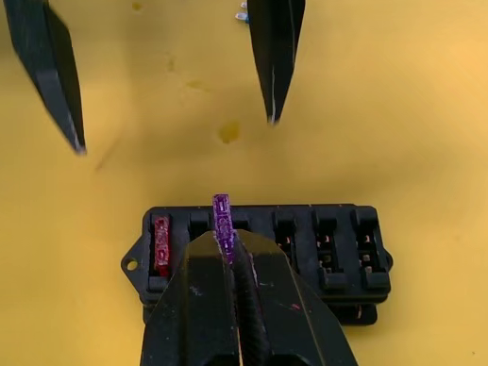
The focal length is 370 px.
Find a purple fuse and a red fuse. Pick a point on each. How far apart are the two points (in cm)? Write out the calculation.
Purple fuse: at (223, 218), depth ≈ 9.9 cm
Red fuse: at (161, 223), depth ≈ 13.9 cm
Gap across the image ≈ 2.0 cm
Depth gap = 13.9 - 9.9 = 4.0 cm
Distance = √(gap across the image² + depth gap²) = √(2.0² + 4.0²) = 4.5 cm
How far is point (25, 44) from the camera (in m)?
0.12
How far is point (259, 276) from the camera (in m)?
0.07
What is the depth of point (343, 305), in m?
0.14
